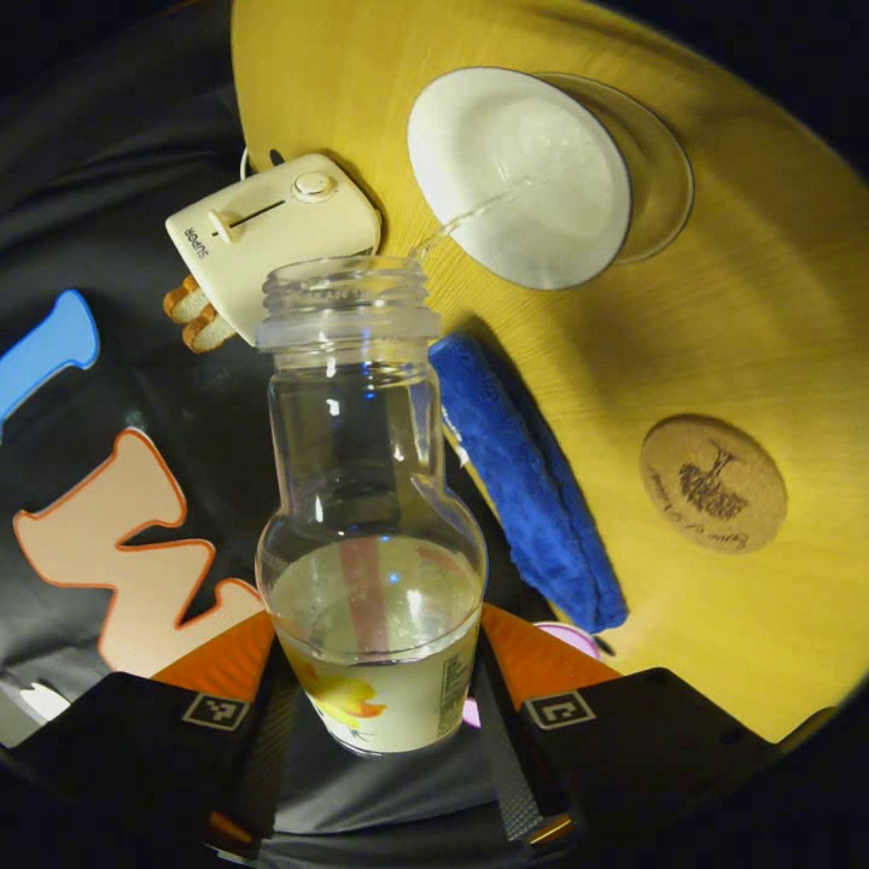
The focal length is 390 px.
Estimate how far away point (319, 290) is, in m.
0.071
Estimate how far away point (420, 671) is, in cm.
8.6
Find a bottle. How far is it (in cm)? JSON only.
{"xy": [372, 553], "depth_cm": 8.2}
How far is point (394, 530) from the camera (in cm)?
8.3
